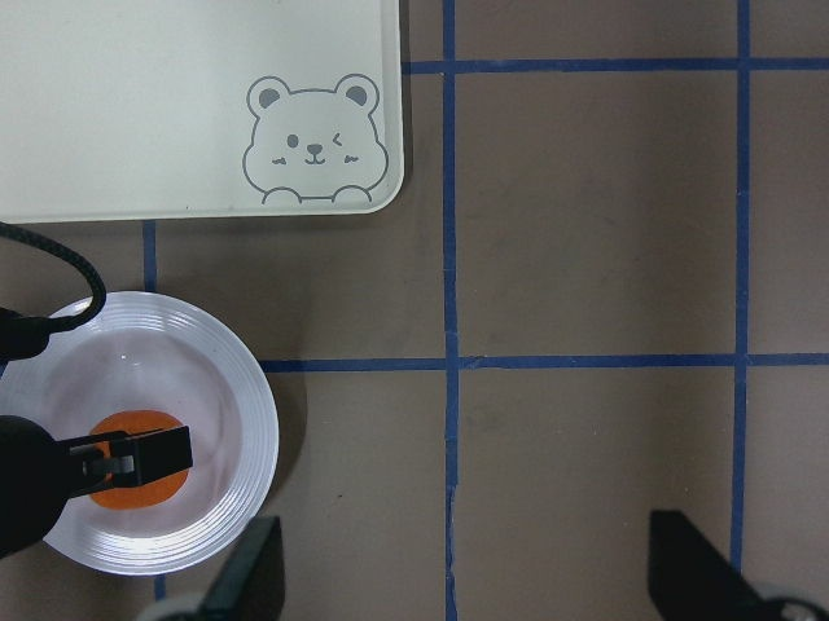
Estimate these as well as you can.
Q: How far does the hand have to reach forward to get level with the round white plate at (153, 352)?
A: 12.6 inches.
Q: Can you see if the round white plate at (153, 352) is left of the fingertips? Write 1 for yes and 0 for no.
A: 1
